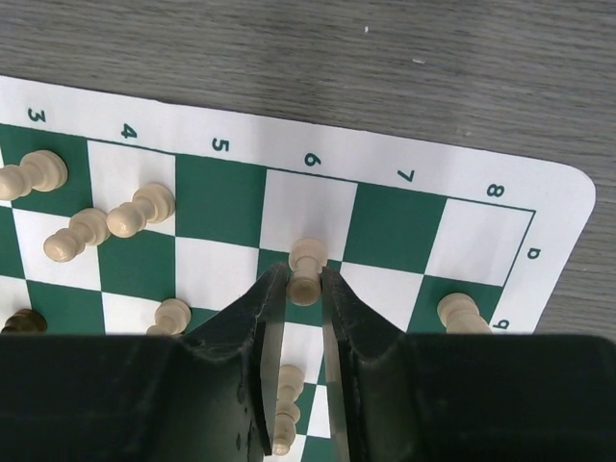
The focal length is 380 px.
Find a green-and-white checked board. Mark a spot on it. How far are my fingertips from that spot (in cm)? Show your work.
Where the fingertips would meet: at (302, 276), depth: about 14.9 cm
Green-and-white checked board: at (420, 220), depth: about 15.8 cm
Ahead = object depth - fingertip depth = 15.8 - 14.9 = 0.9 cm
Right of the fingertips: about 4.9 cm
Down from the fingertips: about -2.2 cm
Distance = sqrt(ahead^2 + right^2 + down^2) = sqrt(0.9^2 + 4.9^2 + (-2.2)^2) = 5.4 cm
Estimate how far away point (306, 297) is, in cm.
13.9
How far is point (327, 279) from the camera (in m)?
0.127
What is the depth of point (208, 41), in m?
0.136
